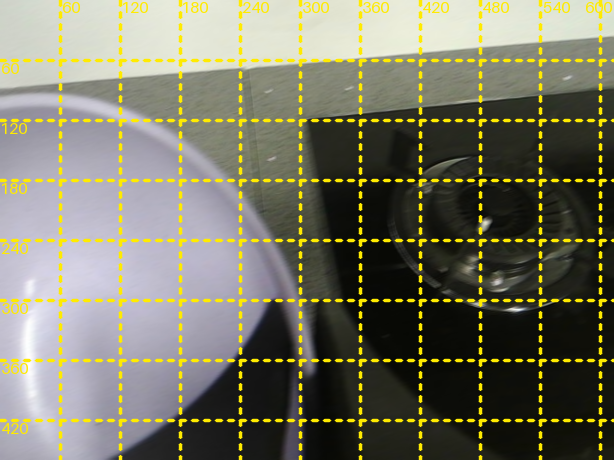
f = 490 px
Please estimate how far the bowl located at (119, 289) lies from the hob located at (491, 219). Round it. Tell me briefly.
Somewhere around 34 cm.
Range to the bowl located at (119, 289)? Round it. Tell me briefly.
18 cm, roughly.
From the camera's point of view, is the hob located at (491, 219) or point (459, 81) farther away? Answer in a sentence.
That's point (459, 81).
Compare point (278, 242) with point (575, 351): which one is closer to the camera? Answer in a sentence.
Point (575, 351) sits closer.
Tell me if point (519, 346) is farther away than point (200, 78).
No.
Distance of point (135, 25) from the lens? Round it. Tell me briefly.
Looks like 55 cm.
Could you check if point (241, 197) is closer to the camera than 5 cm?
No.
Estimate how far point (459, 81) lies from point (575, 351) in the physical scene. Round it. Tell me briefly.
Looks like 34 cm.
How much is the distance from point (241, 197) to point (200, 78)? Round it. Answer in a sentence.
My estimate is 52 cm.
